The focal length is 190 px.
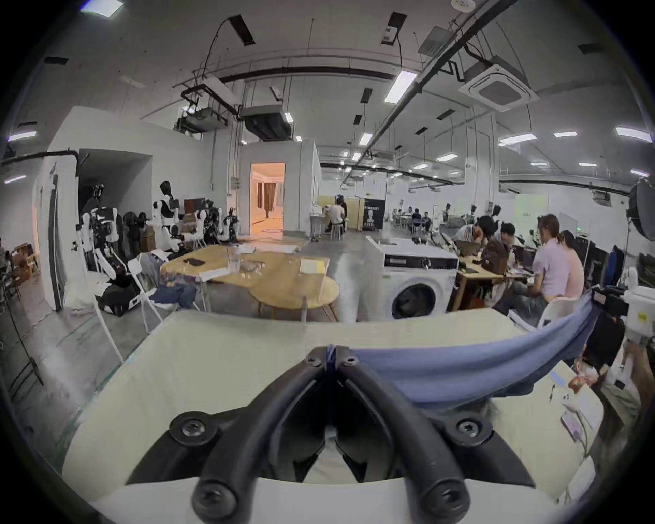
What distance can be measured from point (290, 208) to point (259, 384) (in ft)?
18.545

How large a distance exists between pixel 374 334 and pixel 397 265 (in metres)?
0.507

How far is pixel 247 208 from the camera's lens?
18.335ft

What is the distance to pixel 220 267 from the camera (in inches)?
38.44

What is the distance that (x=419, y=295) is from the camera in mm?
1263

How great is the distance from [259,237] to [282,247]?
1.263m

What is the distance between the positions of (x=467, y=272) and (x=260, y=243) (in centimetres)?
443.3

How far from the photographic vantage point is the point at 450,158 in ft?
18.438

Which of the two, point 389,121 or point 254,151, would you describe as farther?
point 254,151

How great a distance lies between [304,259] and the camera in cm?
124.9

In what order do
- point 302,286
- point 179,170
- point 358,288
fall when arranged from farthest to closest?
point 179,170 → point 358,288 → point 302,286

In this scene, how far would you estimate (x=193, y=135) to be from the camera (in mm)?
3897

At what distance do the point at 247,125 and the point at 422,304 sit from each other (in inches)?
207.83

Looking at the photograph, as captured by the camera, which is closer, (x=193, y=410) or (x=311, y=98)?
(x=193, y=410)

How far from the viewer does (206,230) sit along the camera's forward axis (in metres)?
2.280

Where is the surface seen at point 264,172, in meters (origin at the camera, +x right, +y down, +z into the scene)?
(-2.059, -2.961, 5.710)

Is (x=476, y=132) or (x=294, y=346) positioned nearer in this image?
(x=294, y=346)

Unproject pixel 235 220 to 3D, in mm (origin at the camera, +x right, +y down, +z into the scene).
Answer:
(-1655, -767, 3213)

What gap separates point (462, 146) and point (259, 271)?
775.7 cm

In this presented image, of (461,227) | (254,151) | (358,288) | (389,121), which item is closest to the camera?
(461,227)

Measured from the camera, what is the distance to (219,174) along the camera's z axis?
462.1 centimetres

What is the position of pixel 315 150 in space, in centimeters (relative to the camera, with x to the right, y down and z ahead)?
(-39.5, -361.5, 562.6)

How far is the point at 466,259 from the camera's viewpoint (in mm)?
1516
